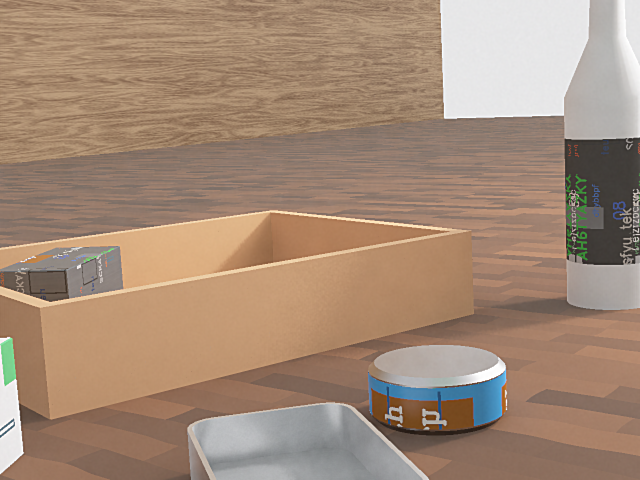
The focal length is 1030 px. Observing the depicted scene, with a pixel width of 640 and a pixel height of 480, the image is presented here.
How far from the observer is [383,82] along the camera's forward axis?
5.444 metres

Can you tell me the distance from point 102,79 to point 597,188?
130.34 inches

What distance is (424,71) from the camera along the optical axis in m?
5.751

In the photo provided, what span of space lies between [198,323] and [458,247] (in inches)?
10.52

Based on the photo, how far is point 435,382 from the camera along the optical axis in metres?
0.598

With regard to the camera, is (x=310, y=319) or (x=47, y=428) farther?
(x=310, y=319)

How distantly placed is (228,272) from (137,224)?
0.966m

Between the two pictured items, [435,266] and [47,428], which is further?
[435,266]

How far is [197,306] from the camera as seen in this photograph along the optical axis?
73.6cm

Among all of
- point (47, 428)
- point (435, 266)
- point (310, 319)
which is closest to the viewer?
point (47, 428)

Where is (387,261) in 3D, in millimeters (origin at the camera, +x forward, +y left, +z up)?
(846, -56, -18)

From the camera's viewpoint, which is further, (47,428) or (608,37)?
(608,37)

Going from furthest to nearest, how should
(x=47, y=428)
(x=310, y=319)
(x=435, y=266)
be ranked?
(x=435, y=266) > (x=310, y=319) > (x=47, y=428)

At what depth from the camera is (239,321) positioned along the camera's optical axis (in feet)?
2.493

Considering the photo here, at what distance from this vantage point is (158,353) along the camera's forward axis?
720 millimetres

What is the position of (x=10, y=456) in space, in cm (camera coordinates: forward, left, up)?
(59.1, 17.8, -12.4)

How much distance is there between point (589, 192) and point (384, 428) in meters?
0.372

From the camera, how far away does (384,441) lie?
20.29 inches

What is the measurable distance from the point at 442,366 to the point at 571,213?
1.133 ft

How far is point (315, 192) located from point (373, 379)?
4.776ft

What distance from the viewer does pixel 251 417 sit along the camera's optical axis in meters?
0.571

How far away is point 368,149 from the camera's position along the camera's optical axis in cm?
339.2

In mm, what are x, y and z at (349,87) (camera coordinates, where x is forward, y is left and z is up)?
(5212, -150, 774)
